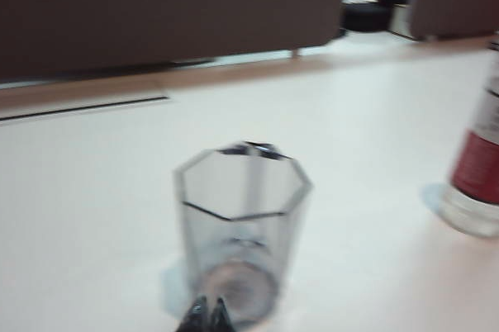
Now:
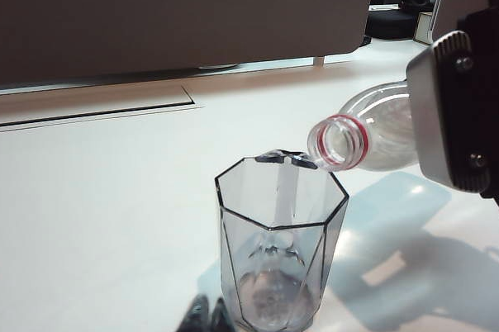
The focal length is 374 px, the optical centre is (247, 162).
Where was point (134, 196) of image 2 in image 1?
[105, 191]
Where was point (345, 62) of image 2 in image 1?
[320, 54]
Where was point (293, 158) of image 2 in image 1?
[260, 149]
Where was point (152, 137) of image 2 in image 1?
[125, 132]
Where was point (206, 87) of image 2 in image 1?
[180, 80]
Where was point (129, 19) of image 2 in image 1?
[100, 12]
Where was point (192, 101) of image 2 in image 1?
[166, 96]
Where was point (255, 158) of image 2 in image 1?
[223, 152]
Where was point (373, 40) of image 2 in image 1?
[347, 32]
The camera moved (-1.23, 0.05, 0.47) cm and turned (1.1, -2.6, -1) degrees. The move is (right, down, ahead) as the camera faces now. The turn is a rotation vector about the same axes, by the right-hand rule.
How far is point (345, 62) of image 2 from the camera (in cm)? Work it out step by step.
Same point in image 1: (320, 54)
Lens distortion: small
With the camera's turn undone = (320, 54) rotated by (-1.1, 2.6, 1) degrees = (339, 62)
Shift in x = 339 - 345 = -6 px, too small to triangulate
Estimated depth ≈ 84.5 cm
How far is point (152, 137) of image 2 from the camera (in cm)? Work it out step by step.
Same point in image 1: (125, 132)
Lens distortion: small
With the camera's turn undone = (125, 132) rotated by (-1.1, 2.6, 1) degrees = (144, 138)
Shift in x = 144 - 152 = -8 px, too small to triangulate
Estimated depth ≈ 50.7 cm
